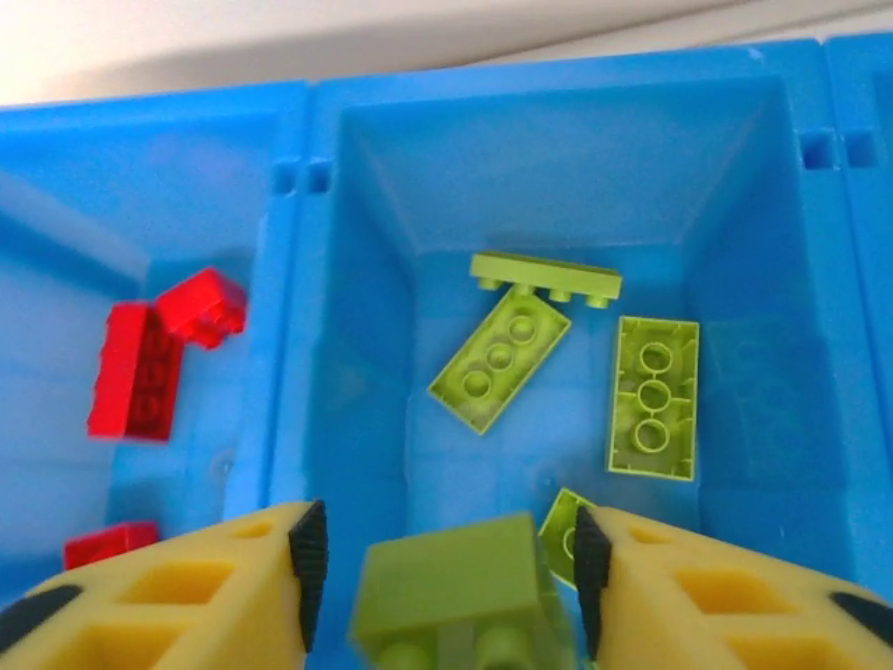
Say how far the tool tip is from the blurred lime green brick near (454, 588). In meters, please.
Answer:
~0.009 m
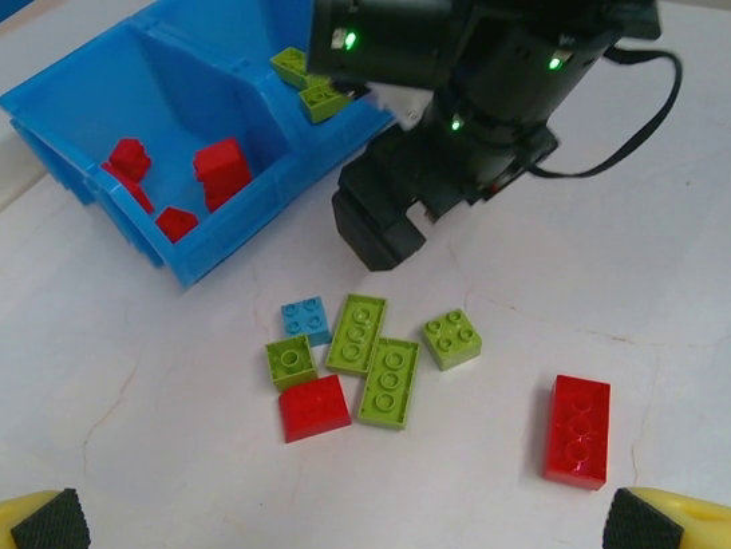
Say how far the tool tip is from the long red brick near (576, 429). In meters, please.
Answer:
~0.269 m
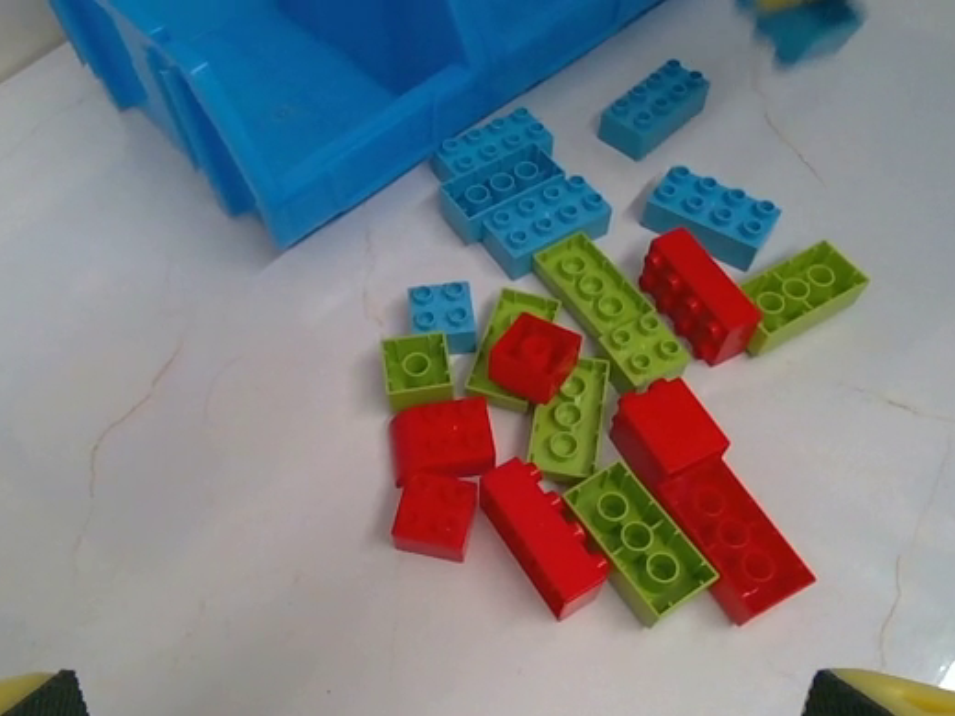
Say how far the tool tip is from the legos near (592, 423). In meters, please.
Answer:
~0.259 m
